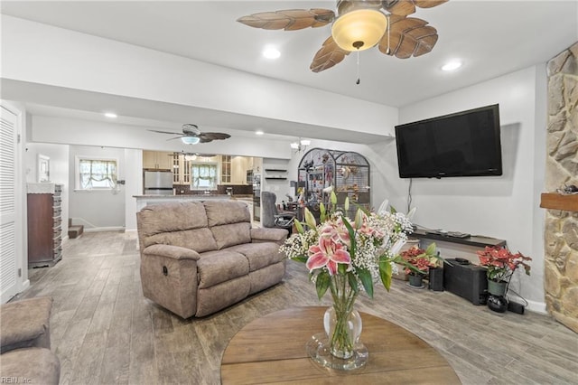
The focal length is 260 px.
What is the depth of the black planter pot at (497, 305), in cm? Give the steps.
Endpoints: (486, 304), (507, 304)
Real span ≈ 21.8 cm
Span in the image = 507 - 486 = 21 px
Depth = focal length × real span / span in the image = 260 × 21.8 / 21 = 269.9 cm
